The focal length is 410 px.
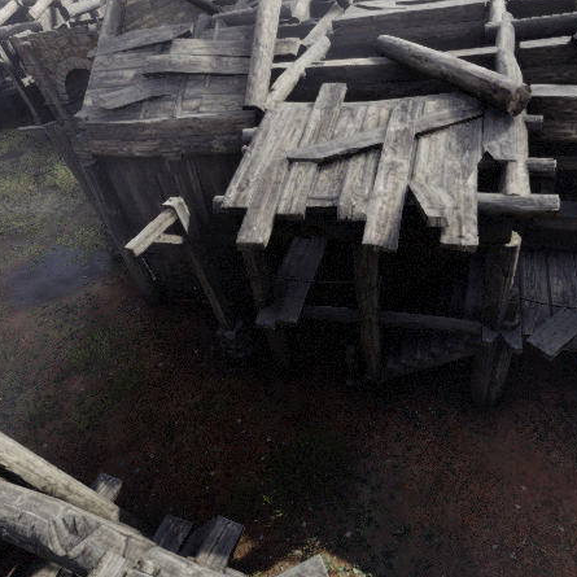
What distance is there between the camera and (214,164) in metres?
9.73

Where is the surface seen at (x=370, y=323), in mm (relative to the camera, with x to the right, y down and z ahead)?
(1663, 713, 8129)

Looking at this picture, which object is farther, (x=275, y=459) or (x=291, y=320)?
(x=275, y=459)

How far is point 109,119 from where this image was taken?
10.0m

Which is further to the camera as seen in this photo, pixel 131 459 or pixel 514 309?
pixel 131 459

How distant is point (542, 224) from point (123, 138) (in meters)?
9.31

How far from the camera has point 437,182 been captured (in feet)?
19.9

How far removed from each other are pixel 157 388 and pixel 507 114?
9995mm

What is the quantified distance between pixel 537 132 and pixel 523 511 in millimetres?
6701

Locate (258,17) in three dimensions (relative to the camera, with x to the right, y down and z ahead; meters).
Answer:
(-0.55, -5.51, 8.85)

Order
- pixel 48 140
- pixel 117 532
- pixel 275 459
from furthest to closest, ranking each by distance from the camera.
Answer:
pixel 48 140 > pixel 275 459 > pixel 117 532

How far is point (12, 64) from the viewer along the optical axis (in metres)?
24.7

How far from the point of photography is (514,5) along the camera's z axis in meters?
11.0

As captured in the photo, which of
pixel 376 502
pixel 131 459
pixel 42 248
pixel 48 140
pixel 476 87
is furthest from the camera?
pixel 42 248

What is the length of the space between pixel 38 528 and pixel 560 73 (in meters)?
11.5

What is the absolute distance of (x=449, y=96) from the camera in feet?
23.9

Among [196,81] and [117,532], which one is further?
[196,81]

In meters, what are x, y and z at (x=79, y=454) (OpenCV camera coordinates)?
(-4.93, 4.00, 10.25)

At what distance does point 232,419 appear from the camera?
10.0 meters

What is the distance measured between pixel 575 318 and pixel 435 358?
2.62m

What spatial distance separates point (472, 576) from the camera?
6.68 m

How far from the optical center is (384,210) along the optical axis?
594 cm

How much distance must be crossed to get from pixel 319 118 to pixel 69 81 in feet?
67.0
